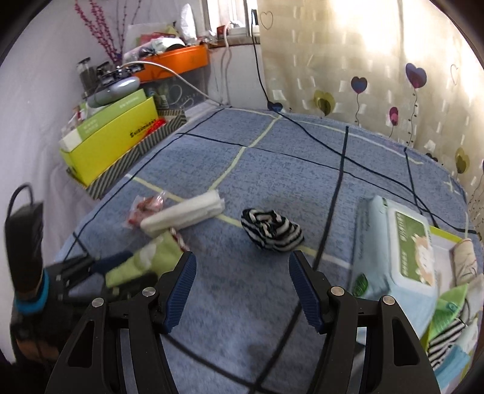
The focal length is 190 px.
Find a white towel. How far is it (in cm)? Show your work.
Pixel: (195, 209)
Edges: (178, 203), (187, 226)
Span in pixels = √((187 - 178)² + (226 - 203)²) = 25 px
Real span ≈ 2.9 cm
Distance = focal length × real span / span in pixels = 190 × 2.9 / 25 = 22.0 cm
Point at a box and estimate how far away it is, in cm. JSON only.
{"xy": [113, 140], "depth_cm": 34.7}
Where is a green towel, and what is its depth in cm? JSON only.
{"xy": [160, 256], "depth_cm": 16.8}
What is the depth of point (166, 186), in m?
0.285
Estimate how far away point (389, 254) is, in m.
0.117
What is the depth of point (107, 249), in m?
0.209
